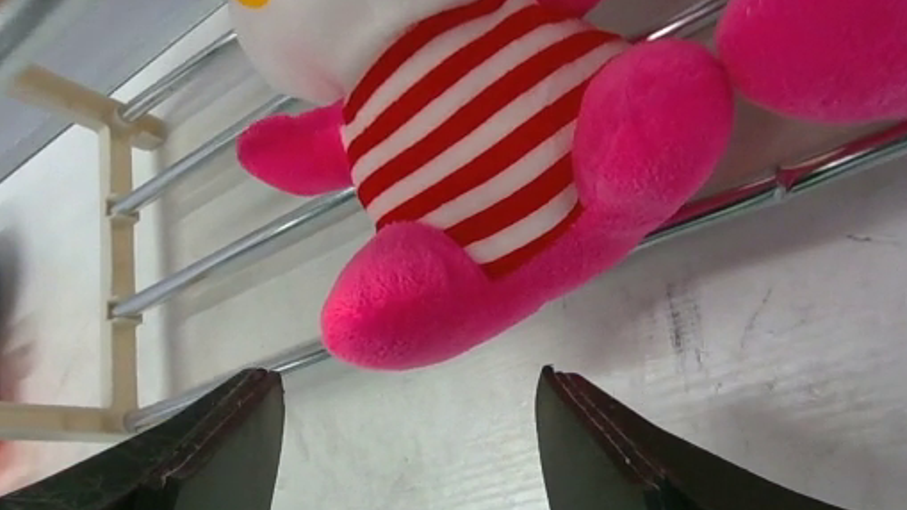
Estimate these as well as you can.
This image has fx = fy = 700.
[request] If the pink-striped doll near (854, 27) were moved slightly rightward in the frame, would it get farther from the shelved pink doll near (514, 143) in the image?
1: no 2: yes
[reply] 2
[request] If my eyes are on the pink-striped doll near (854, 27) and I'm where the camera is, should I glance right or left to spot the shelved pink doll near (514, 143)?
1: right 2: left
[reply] 2
